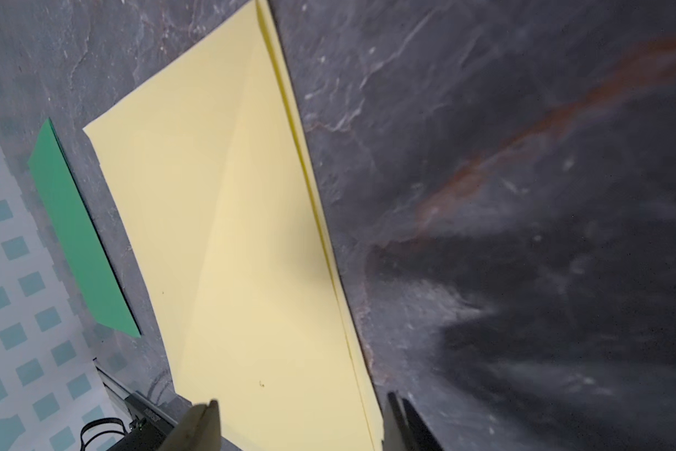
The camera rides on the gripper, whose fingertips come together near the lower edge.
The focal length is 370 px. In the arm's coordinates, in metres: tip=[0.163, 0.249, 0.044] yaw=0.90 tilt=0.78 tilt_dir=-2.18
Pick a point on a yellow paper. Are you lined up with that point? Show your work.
Yellow paper: at (200, 144)
Where the gripper would land if lowered straight down: (376, 352)
Gap right in the picture: about -0.086 m
Gap up in the picture: about 0.044 m
Picture right, in the arm's axes = (cos(yaw), sin(yaw)) = (cos(0.90), sin(0.90)) = (0.622, 0.783)
Picture up, in the arm's axes = (-sin(yaw), cos(yaw)) = (-0.783, 0.622)
Move = gap right * picture right + gap up * picture up = -0.086 * (0.622, 0.783) + 0.044 * (-0.783, 0.622) = (-0.088, -0.040) m
Goal = tip + move = (0.163, 0.249) + (-0.088, -0.040) = (0.075, 0.209) m
Distance to move = sqrt((-0.088)^2 + (-0.040)^2) = 0.097 m
Lined up (within 0.02 m)? 0.097 >= 0.02, so no
